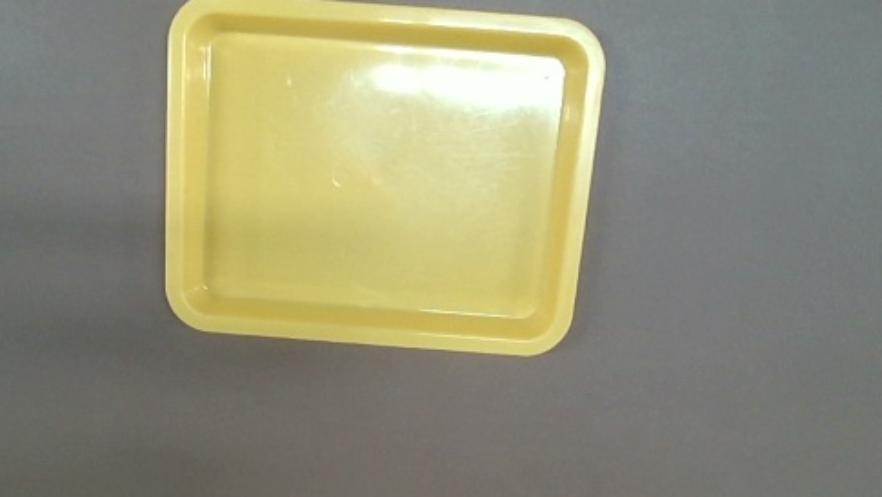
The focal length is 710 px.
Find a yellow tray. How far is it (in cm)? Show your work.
Position in the image: (380, 164)
Edge pixels: (167, 158), (588, 190)
Span in the image = sqrt((588 - 167)^2 + (190 - 158)^2) = 422 px
True span ≈ 33.1 cm
Distance from the camera = focal length * true span / span in the image = 710 * 33.1 / 422 = 55.7 cm
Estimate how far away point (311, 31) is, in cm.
55.1
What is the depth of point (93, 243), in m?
0.597
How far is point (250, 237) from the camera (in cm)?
59.2
